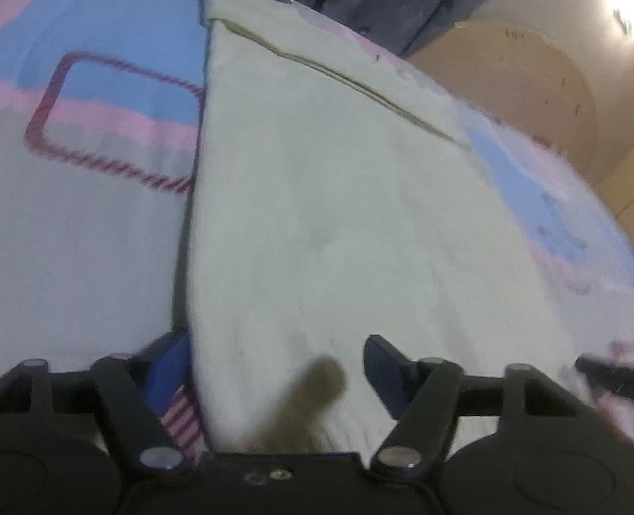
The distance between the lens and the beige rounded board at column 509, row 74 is 1.657 m.
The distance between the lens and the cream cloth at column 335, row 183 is 0.261 m.
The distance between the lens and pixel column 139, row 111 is 0.198 m.
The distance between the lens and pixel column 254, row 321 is 0.161 m.
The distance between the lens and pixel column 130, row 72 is 0.214 m.
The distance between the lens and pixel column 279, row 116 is 0.272 m.
